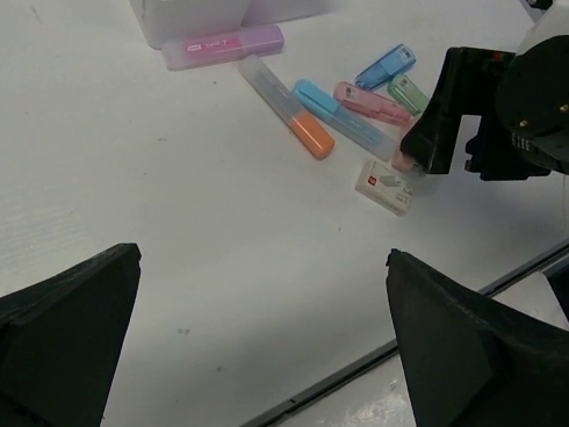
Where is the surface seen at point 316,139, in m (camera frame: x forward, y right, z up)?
(0.421, 0.029, 0.068)

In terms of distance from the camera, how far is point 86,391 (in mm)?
111

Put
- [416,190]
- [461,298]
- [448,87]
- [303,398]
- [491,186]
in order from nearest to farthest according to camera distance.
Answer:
1. [461,298]
2. [448,87]
3. [303,398]
4. [416,190]
5. [491,186]

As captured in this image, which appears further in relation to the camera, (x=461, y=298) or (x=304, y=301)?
(x=304, y=301)

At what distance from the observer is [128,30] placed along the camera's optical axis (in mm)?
404

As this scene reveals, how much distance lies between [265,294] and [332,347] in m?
0.074

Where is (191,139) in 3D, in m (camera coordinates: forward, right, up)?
(0.397, -0.082, 0.065)

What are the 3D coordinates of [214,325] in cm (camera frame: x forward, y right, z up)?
(36.3, -5.6, -8.9)

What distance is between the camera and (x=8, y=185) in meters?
0.339

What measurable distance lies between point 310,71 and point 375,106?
0.245 ft

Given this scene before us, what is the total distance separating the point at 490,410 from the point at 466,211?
432 mm

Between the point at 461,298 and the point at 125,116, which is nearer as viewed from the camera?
the point at 461,298

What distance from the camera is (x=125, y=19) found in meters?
0.406

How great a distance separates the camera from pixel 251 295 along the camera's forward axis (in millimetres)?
380

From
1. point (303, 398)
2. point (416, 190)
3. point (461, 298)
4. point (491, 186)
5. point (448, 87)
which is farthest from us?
point (491, 186)

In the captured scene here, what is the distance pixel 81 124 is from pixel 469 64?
0.308 meters

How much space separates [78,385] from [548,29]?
0.362 meters

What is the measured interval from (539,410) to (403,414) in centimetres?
36.4

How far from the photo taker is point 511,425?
7.0 cm

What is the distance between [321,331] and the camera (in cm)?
39.2

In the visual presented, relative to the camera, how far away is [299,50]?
461 mm

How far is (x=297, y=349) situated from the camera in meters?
0.381
